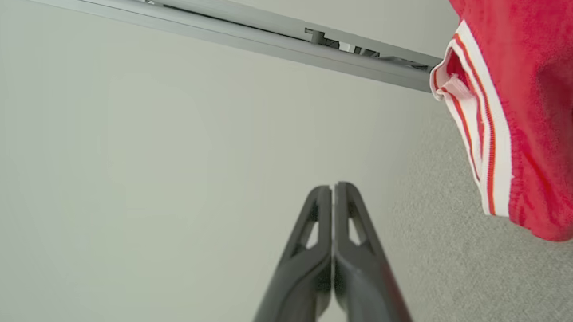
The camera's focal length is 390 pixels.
From where this photo was taken, how far away is the surface at (481, 18)? [millimeters] Roughly is fine. Digits only.
176

What's the depth of the surface at (422, 211) in this frame? [millimeters] Roughly is fine. Digits only.
332

Would you say the surface at (518, 158) or the surface at (485, 223) is farther from the camera?
surface at (485, 223)

